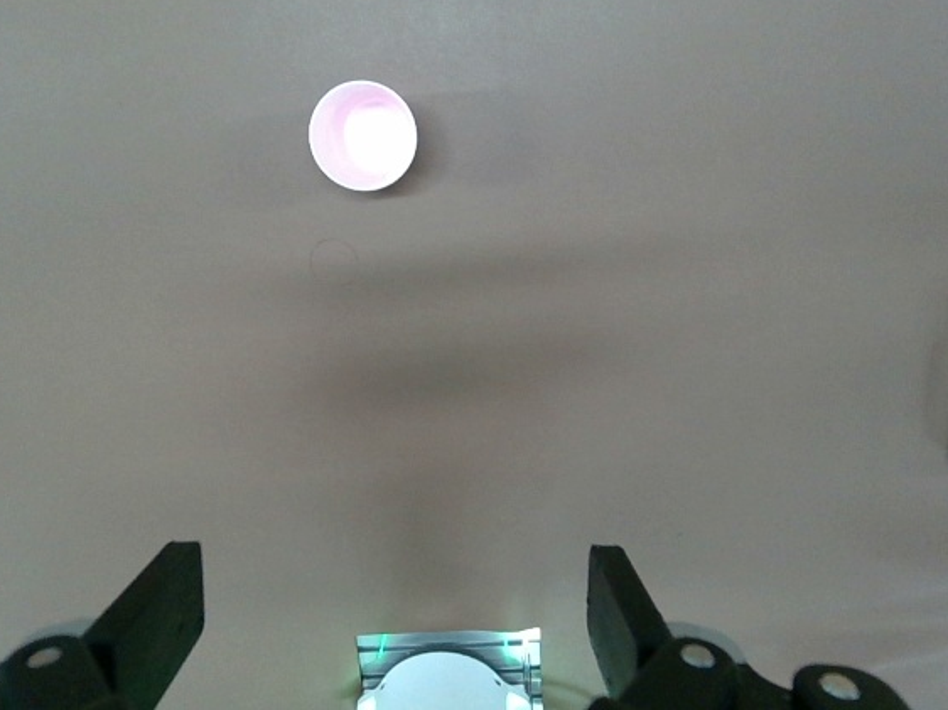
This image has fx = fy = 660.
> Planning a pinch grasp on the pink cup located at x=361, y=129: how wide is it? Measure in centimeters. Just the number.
8.0
